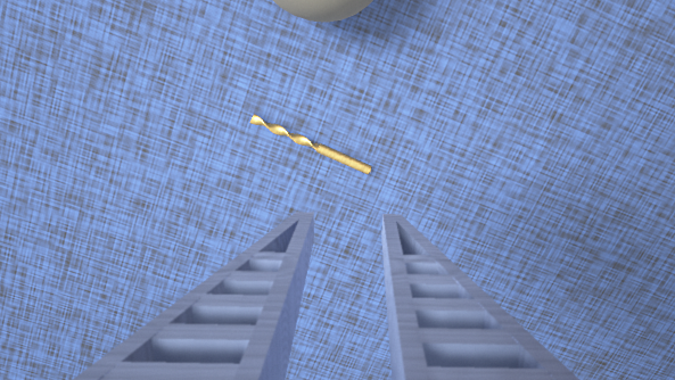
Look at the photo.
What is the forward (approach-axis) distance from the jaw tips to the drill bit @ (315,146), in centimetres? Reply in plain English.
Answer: The fingertips would draw even with the drill bit @ (315,146) after a forward move of 10.2 centimetres.
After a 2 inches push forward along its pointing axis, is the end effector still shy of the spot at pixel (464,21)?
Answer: Yep
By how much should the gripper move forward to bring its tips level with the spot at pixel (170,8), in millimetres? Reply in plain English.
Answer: The axial distance from the jaws to the spot at pixel (170,8) is 105 millimetres.
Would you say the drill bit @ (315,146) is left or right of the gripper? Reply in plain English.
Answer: The side of the gripper that the drill bit @ (315,146) is on is the left.
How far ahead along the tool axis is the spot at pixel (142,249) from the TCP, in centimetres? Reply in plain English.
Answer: Measured along the approach axis, the fingertips are short of the spot at pixel (142,249) by 10.6 centimetres.
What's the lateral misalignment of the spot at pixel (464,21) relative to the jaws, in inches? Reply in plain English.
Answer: In the left-right direction, the spot at pixel (464,21) is displaced from the claw by 2.1 inches right.
